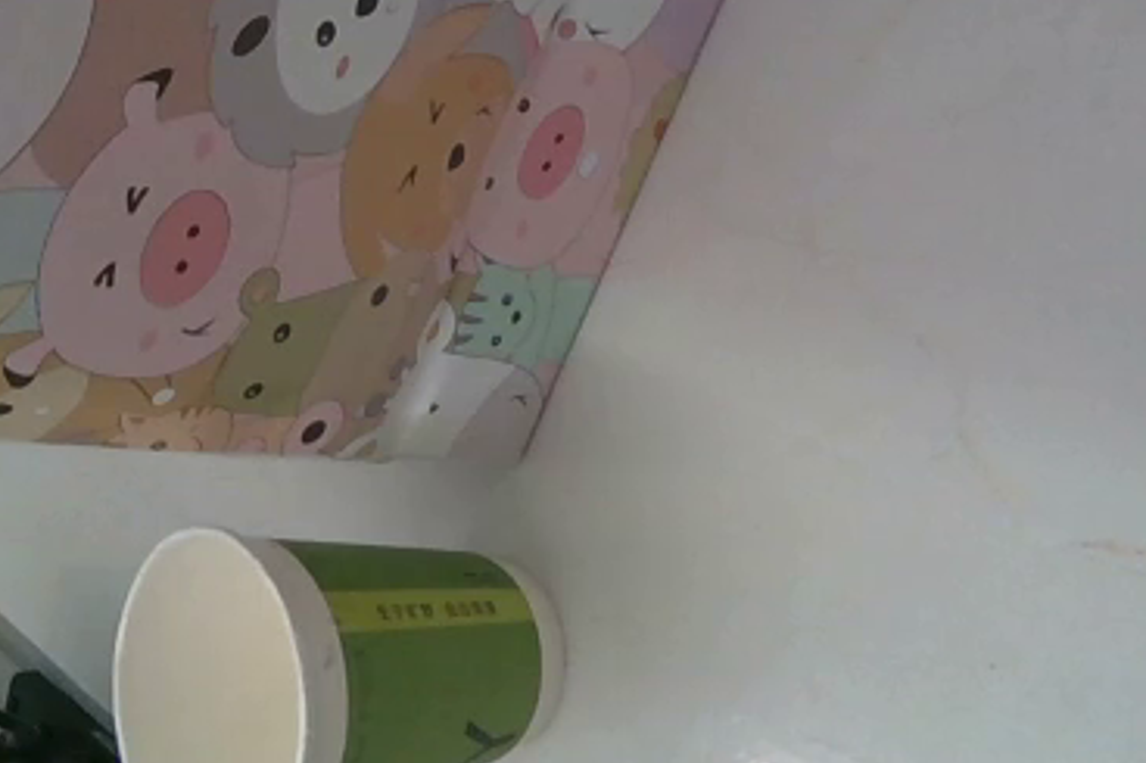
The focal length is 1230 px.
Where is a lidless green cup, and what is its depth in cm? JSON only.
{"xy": [300, 686], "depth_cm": 28.8}
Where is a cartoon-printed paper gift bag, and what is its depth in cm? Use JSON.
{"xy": [147, 32], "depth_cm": 22.0}
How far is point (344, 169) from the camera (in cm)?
27.9
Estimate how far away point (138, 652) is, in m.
0.338
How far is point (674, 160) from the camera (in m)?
0.368
